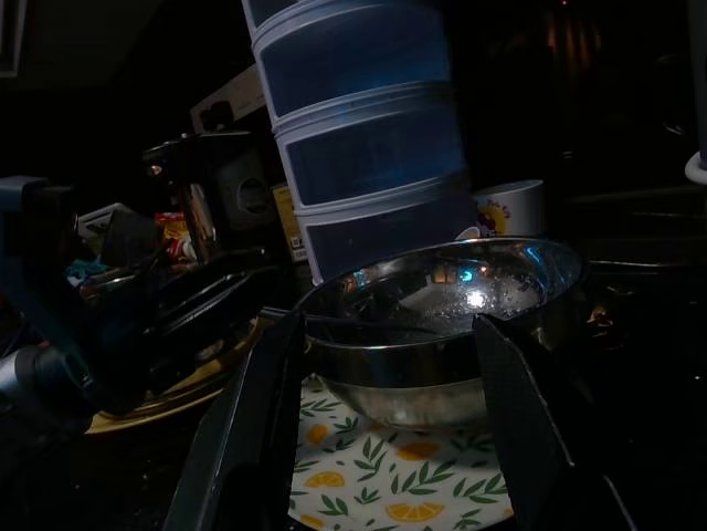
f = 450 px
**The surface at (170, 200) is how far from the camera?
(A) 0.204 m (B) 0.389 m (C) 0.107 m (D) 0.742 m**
D

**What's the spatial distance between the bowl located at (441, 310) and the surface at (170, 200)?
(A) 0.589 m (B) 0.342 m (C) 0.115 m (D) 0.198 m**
A

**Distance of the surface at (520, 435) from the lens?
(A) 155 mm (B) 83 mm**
B

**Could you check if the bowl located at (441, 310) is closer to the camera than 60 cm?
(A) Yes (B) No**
A

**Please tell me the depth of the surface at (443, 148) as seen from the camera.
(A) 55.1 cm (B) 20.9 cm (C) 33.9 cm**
A

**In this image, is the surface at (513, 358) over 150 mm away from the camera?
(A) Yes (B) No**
B

